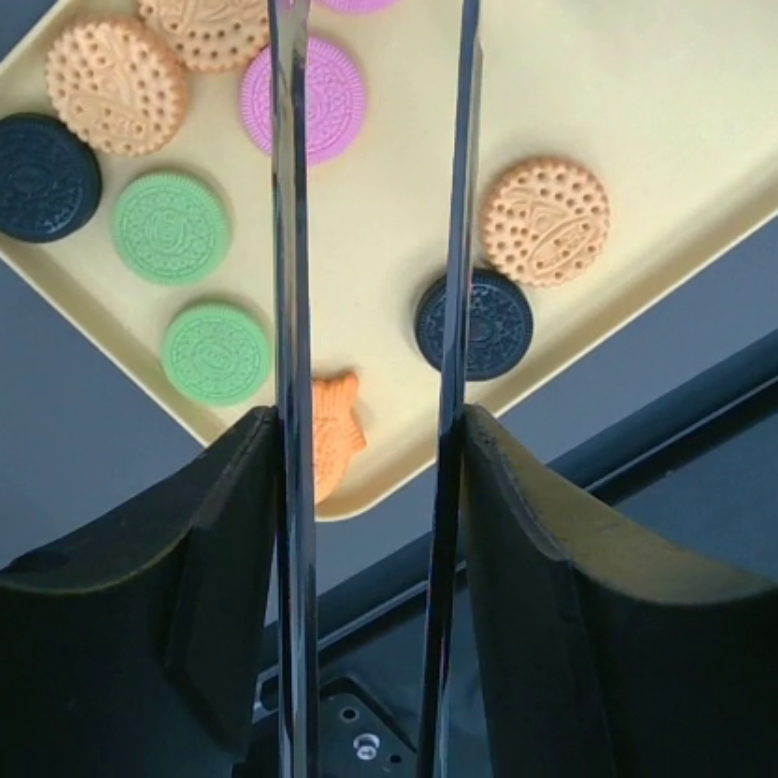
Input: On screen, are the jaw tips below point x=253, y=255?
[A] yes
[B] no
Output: A
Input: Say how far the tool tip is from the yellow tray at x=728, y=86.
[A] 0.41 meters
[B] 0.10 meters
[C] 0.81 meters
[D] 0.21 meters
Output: D
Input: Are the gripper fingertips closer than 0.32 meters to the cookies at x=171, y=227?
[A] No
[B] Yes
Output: B
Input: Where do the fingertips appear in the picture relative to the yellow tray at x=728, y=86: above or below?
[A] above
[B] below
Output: B
